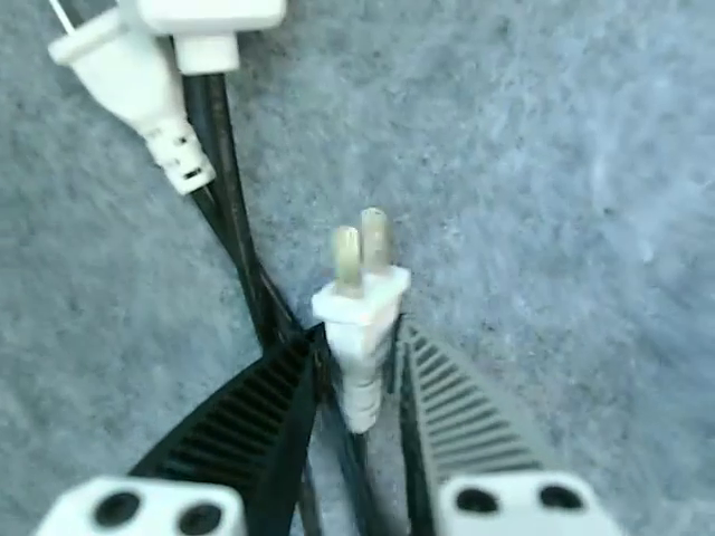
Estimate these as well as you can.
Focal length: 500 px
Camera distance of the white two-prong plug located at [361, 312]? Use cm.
11 centimeters

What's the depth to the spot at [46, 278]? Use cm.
13 centimeters

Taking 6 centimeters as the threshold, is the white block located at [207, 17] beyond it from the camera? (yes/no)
Yes

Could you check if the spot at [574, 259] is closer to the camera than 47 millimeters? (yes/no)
No

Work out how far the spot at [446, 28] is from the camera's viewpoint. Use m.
0.10 meters

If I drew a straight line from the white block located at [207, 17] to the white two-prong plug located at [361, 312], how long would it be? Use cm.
6 centimeters

